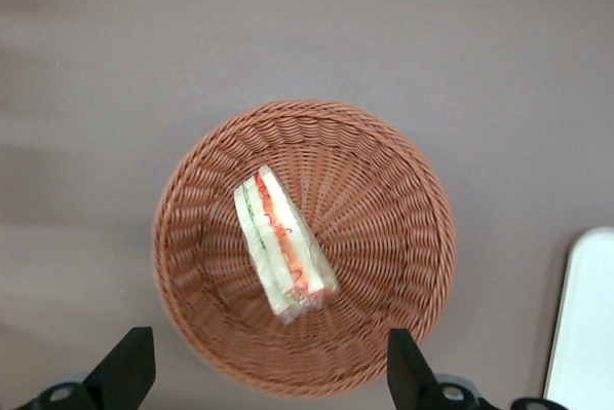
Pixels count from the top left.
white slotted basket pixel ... not in frame
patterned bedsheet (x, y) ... can't see any patterned bedsheet
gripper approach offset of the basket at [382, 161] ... 25 cm
